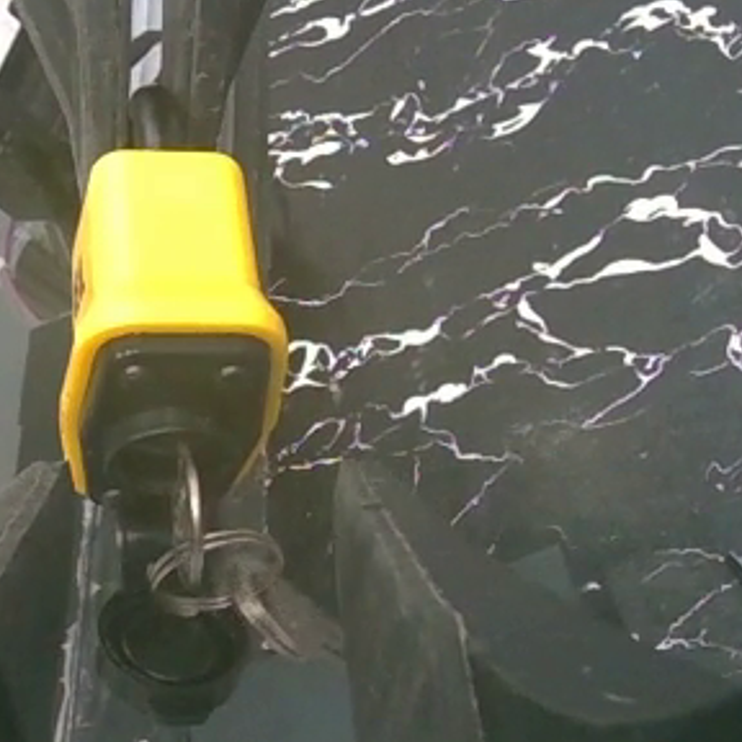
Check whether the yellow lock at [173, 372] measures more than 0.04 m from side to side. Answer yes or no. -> no
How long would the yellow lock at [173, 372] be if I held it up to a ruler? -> about 0.048 m
